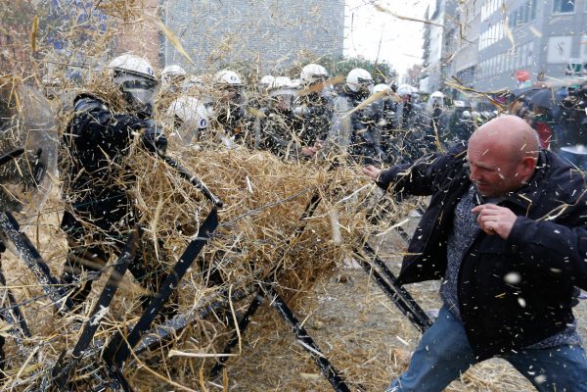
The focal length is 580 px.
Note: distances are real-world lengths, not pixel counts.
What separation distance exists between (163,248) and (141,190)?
0.34 m

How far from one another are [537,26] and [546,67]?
516 millimetres

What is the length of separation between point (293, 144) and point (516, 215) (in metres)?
2.19

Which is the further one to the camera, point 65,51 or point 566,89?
point 566,89

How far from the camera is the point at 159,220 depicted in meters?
2.87

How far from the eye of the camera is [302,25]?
5012 mm

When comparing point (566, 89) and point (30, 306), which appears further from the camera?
point (566, 89)

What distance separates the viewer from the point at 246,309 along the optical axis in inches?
134

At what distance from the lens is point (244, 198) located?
3.06 meters

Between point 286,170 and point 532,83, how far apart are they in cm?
440

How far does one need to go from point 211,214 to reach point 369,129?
4132 mm

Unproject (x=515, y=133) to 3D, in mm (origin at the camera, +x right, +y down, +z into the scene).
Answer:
(874, -245, 2281)

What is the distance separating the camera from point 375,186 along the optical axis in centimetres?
331

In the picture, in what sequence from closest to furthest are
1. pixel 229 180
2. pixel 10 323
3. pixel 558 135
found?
pixel 10 323 → pixel 229 180 → pixel 558 135

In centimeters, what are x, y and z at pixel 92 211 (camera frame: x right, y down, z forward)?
(-116, 9, 335)

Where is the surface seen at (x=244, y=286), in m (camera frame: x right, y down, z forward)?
(-0.24, 0.45, 2.85)

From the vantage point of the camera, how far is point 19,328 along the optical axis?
2650 millimetres

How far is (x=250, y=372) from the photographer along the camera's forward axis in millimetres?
3605

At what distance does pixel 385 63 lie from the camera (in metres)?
7.27

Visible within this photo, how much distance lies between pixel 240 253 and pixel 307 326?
174 cm

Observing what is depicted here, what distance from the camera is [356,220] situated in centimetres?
312

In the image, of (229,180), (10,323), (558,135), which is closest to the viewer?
(10,323)

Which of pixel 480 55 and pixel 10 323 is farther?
pixel 480 55
